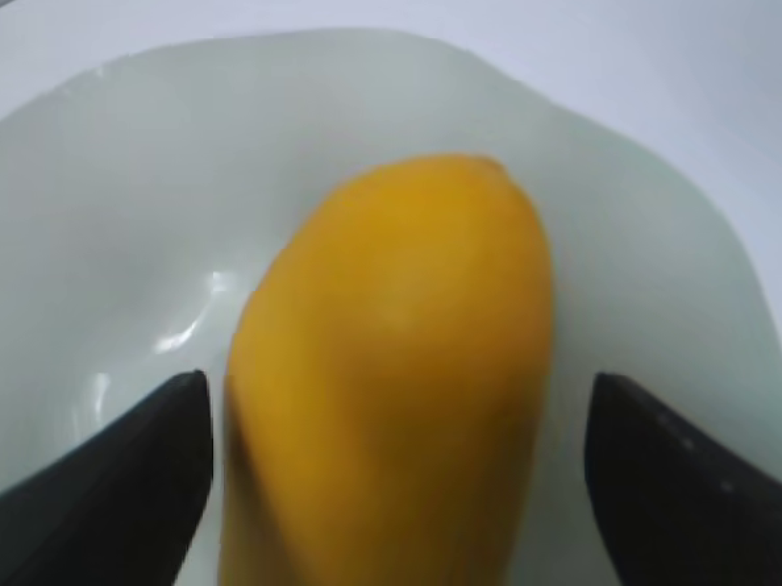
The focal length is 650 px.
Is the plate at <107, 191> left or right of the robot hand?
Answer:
Left.
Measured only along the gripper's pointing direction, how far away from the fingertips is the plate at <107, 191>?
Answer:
4.5 centimeters.
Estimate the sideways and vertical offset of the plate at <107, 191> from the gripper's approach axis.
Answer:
Left: 6.7 centimeters; up: 3.0 centimeters.
